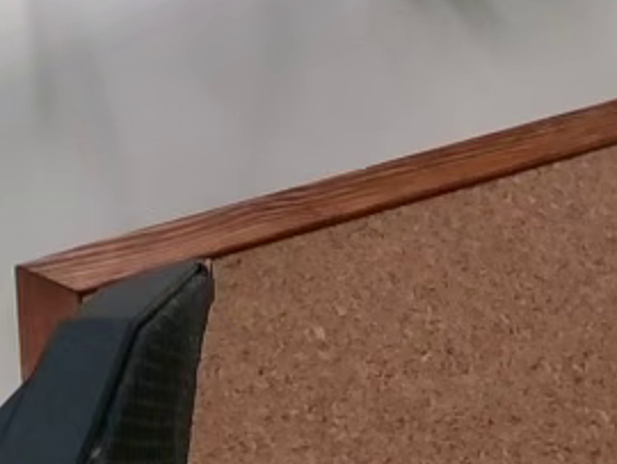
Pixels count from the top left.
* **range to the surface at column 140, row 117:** 327 mm
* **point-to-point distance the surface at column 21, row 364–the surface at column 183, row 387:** 181 mm
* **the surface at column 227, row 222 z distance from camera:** 276 mm
